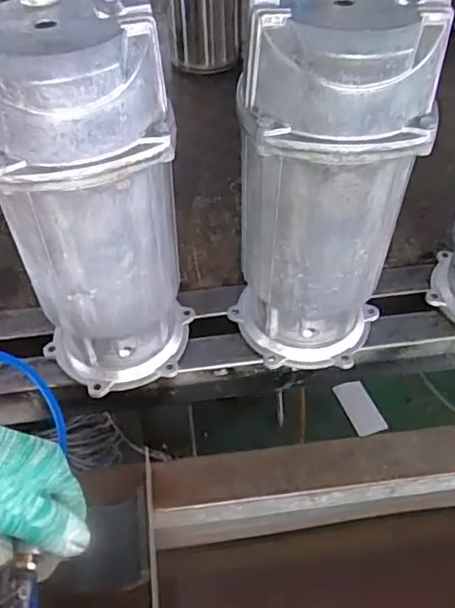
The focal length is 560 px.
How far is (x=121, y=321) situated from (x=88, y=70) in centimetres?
19.7

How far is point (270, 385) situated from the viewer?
558 millimetres

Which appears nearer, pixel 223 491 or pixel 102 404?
pixel 223 491

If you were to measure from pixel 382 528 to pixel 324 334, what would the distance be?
0.638ft

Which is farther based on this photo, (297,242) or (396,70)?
(297,242)

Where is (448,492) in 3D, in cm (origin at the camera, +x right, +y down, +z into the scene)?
(19.0, 16.2, 49.2)

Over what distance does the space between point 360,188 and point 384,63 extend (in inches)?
3.19

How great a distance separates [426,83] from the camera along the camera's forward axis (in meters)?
0.344

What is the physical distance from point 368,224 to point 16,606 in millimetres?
328

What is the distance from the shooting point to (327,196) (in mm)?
377

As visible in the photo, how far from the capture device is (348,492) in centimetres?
46.2

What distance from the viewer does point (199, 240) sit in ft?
2.064

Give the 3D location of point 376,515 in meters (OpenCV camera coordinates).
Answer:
(0.134, 0.190, 0.513)

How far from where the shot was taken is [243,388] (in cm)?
55.6

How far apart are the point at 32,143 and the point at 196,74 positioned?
66.5 cm

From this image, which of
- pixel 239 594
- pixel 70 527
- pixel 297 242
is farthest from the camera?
pixel 239 594

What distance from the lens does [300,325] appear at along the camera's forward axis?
0.496m

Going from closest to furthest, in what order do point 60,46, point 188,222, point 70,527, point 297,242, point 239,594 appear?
point 60,46 < point 70,527 < point 297,242 < point 239,594 < point 188,222

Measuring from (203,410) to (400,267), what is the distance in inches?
14.93

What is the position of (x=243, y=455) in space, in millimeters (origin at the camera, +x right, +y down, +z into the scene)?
(13, 125, 468)

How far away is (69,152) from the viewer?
0.324 m

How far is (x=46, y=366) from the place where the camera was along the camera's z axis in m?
0.522

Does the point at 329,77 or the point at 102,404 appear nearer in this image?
the point at 329,77
